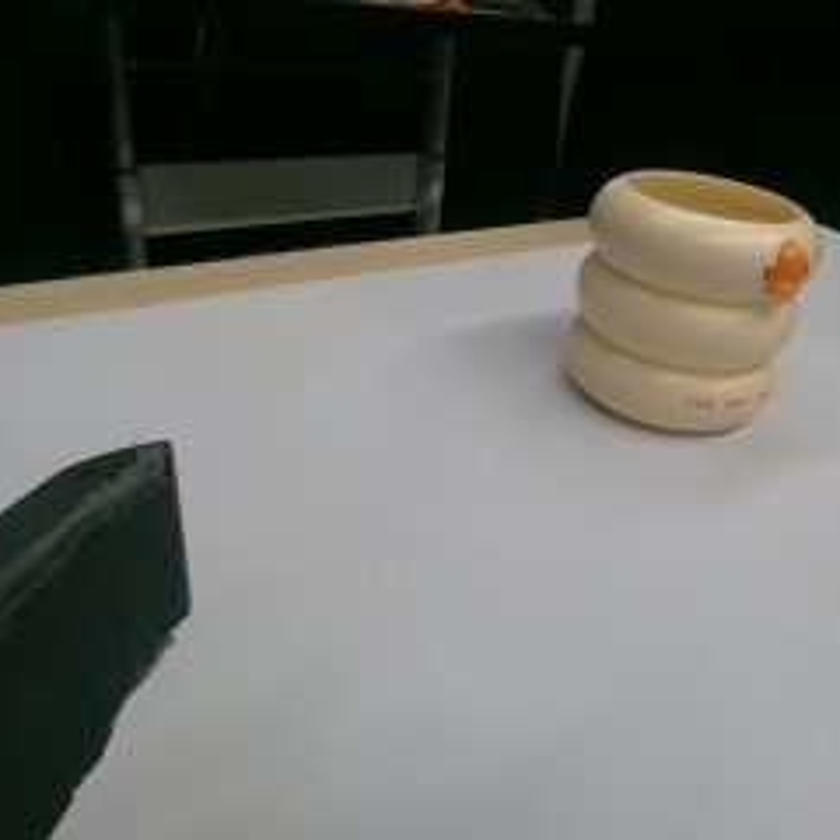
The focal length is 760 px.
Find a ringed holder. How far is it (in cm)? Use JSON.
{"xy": [694, 302], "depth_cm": 31.7}
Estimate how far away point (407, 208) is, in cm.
197.0
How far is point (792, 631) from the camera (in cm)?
25.5
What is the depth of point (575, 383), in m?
0.383
